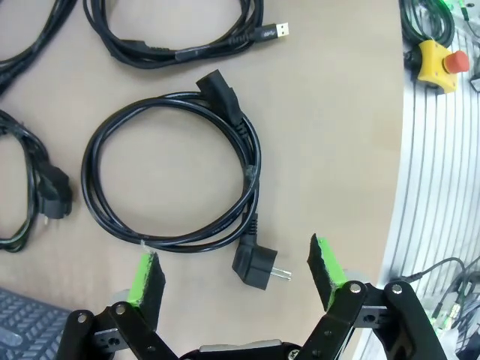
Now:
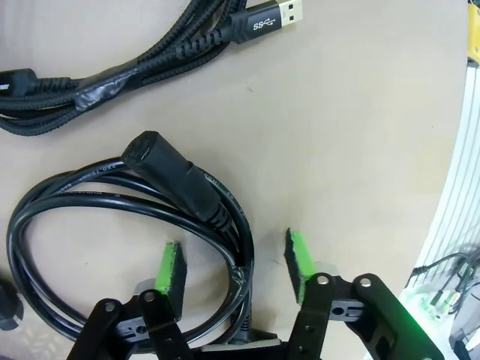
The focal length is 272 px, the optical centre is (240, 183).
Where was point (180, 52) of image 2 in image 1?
[230, 41]
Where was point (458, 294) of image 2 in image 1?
[458, 306]
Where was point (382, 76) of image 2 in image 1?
[337, 67]
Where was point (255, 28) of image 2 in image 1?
[265, 35]
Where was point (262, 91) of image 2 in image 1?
[268, 69]
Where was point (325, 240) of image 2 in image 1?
[311, 169]
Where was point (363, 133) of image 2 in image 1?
[328, 98]
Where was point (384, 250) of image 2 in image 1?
[359, 191]
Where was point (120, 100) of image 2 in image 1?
[195, 65]
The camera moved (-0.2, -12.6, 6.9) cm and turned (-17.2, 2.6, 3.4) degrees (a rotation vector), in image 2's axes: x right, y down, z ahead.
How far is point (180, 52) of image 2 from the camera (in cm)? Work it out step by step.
Match in image 1: (230, 41)
Lens distortion: too large to triangulate
Depth by eye ≈ 9.7 cm
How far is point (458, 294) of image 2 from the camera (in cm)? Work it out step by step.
Match in image 1: (458, 306)
Lens distortion: too large to triangulate
Depth by eye ≈ 38.5 cm
